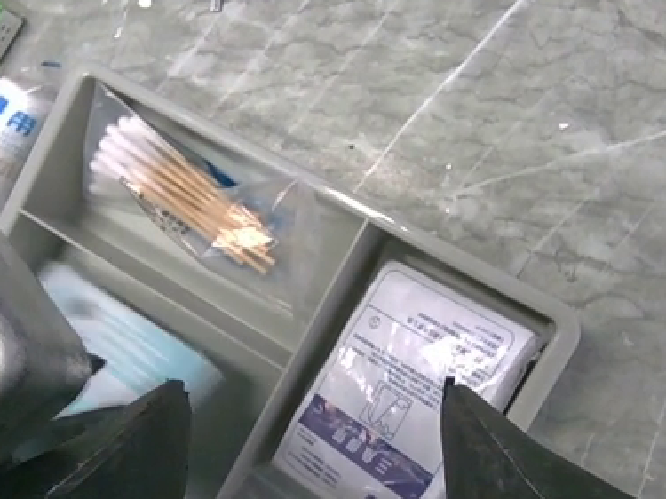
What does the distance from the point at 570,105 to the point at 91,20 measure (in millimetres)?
228

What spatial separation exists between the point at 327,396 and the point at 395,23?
161 mm

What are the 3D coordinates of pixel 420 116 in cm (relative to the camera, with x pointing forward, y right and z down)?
(30.0, 3.7, -5.6)

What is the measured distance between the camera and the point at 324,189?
0.886ft

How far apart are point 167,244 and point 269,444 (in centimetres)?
10.6

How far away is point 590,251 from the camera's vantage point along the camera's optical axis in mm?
276

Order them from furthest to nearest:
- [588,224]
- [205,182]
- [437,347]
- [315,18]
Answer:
[315,18], [205,182], [588,224], [437,347]

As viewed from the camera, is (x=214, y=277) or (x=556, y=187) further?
(x=214, y=277)

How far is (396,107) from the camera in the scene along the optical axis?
303 mm

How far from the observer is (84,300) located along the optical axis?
1.081 ft

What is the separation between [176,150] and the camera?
0.986ft

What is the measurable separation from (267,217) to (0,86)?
0.468ft

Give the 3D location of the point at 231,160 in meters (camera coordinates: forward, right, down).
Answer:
(0.318, -0.045, -0.039)

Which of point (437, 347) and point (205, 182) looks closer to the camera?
point (437, 347)

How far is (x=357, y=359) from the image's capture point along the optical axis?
0.269 metres

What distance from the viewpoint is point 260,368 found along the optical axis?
305 millimetres

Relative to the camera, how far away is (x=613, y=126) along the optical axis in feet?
0.916

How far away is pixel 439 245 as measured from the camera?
257 millimetres

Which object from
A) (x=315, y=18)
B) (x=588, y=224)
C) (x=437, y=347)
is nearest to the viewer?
(x=437, y=347)

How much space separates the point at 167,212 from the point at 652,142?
0.638ft

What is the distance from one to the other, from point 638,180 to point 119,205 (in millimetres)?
227

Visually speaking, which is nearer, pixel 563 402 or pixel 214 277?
pixel 563 402

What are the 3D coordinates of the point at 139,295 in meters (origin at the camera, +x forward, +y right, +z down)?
(0.325, -0.090, 0.022)
